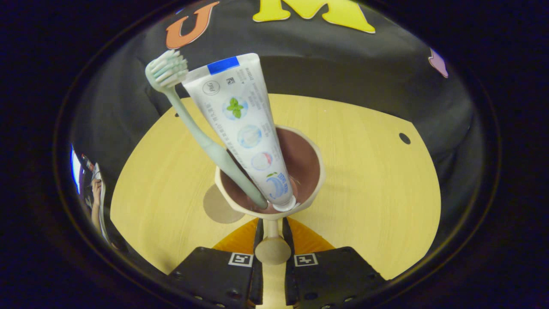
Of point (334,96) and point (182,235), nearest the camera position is point (182,235).
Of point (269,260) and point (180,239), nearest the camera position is point (269,260).
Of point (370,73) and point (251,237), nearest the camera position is point (251,237).
